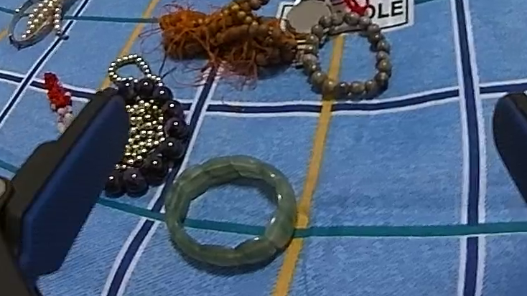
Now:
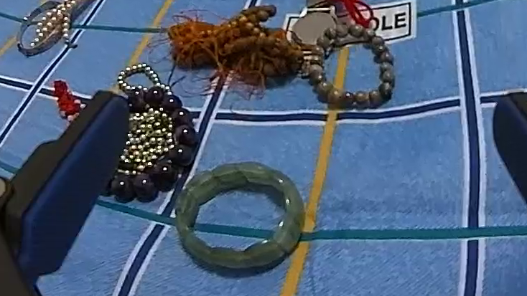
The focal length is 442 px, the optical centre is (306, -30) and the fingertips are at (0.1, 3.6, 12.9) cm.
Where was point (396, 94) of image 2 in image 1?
[393, 84]
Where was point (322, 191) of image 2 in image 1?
[316, 185]
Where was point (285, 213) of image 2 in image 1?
[277, 209]
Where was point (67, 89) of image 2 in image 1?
[58, 82]
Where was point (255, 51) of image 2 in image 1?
[247, 41]
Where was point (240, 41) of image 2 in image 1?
[232, 30]
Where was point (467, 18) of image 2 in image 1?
[466, 6]
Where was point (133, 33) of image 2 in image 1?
[125, 23]
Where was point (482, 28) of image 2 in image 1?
[481, 16]
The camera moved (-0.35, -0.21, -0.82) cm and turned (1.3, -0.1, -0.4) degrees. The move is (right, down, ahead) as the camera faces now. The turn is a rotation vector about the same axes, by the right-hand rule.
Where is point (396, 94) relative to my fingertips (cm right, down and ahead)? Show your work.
In image 1: (393, 84)
Lens distortion: small
With the camera's turn undone = (393, 84) rotated by (-1.3, 0.1, 0.4) degrees = (394, 95)
Disparity in x = 394 - 396 = -2 px, too small to triangulate
Estimated depth ≈ 24.7 cm
Right of the camera ≈ 5.2 cm
Down from the camera ≈ 7.3 cm
From the fingertips = (right, down, depth) - fingertips = (5.2, 7.3, 24.7) - (0.1, 3.6, 12.9) = (5.1, 3.7, 11.8) cm
Would the fingertips close on that exact spot? no
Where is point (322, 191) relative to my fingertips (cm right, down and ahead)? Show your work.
In image 1: (316, 185)
Lens distortion: too large to triangulate
Estimated depth ≈ 20.1 cm
Right of the camera ≈ 0.8 cm
Down from the camera ≈ 11.1 cm
From the fingertips = (right, down, depth) - fingertips = (0.8, 11.1, 20.1) - (0.1, 3.6, 12.9) = (0.7, 7.5, 7.2) cm
Would the fingertips close on that exact spot? no
